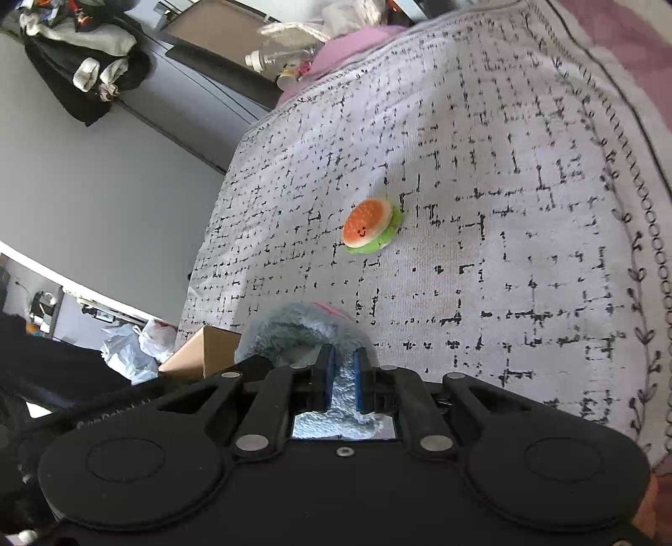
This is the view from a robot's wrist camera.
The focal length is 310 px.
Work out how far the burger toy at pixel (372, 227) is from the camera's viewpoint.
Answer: 28 cm.
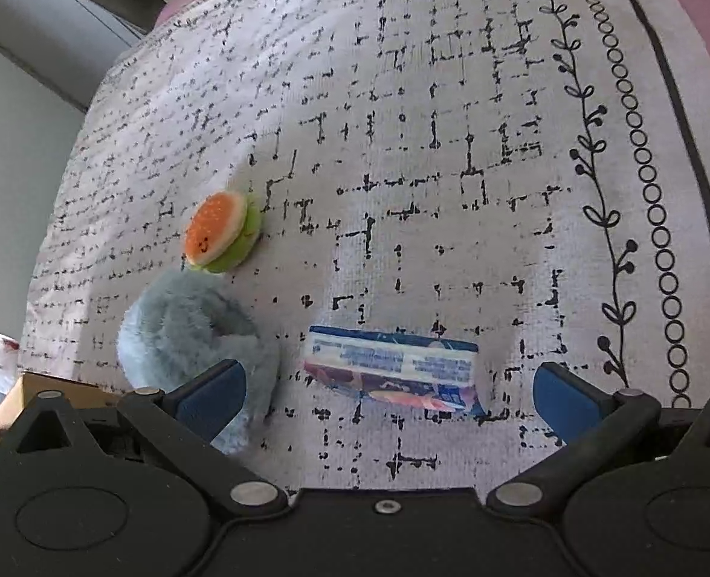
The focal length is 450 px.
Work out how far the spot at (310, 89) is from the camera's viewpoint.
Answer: 32 cm.
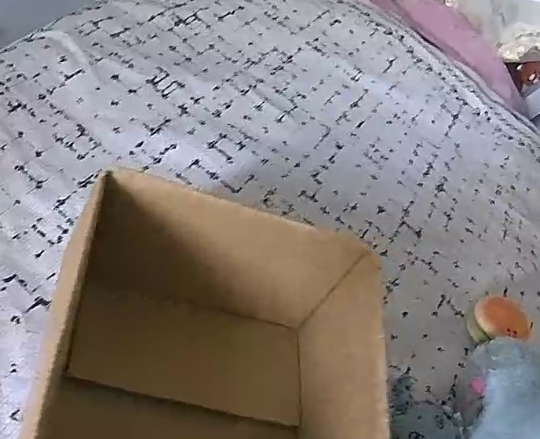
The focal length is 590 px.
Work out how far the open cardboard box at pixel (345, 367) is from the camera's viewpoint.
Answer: 31 cm.
